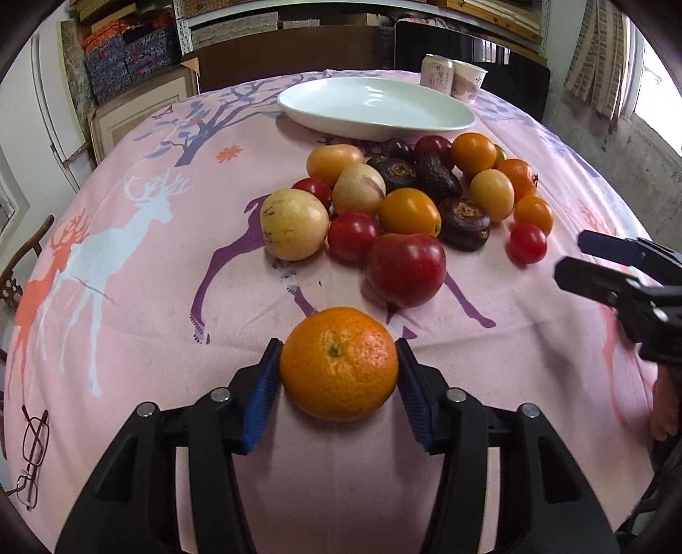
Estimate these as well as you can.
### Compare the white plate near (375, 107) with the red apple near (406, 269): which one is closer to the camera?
red apple

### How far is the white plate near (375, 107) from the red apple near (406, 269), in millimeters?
316

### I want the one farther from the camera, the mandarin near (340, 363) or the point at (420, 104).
point at (420, 104)

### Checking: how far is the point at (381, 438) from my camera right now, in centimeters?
10.1

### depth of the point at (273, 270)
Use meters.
0.156

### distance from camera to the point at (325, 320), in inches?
3.8

